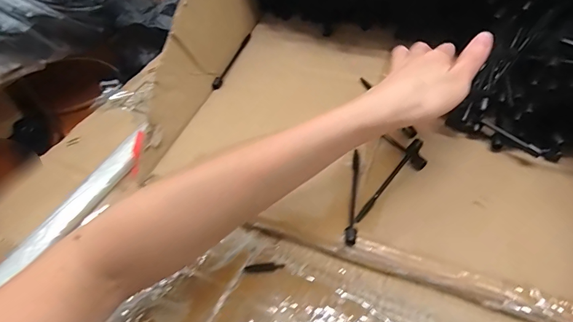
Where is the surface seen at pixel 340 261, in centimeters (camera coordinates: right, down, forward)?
(4.5, 8.3, 31.4)

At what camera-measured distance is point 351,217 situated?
32.6cm

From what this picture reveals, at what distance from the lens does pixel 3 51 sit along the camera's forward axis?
0.543m

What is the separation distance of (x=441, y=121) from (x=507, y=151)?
65 mm

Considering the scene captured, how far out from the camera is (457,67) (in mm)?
294

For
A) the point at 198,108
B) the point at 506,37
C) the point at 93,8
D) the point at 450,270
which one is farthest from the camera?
the point at 93,8

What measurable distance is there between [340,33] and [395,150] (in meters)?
0.200

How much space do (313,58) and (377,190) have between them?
0.709 feet

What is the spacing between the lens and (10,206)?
38.3cm

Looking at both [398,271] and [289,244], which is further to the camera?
[289,244]

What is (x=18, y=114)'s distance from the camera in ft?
2.098

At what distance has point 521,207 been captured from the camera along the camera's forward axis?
31.5 cm

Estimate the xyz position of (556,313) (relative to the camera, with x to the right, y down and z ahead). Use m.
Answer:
(0.189, 0.106, 0.265)

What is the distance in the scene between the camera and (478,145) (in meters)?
0.364

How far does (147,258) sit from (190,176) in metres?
0.058

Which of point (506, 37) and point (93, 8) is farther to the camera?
point (93, 8)

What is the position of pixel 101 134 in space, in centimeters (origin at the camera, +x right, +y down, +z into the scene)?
(-22.5, -3.2, 46.0)

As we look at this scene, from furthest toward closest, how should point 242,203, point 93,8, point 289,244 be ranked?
1. point 93,8
2. point 289,244
3. point 242,203

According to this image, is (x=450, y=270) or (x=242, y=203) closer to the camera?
(x=242, y=203)

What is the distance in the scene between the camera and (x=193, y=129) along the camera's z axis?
1.415 feet

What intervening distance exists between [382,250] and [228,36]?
31.7cm

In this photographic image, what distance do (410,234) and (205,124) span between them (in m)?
0.254

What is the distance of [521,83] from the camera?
0.342 metres
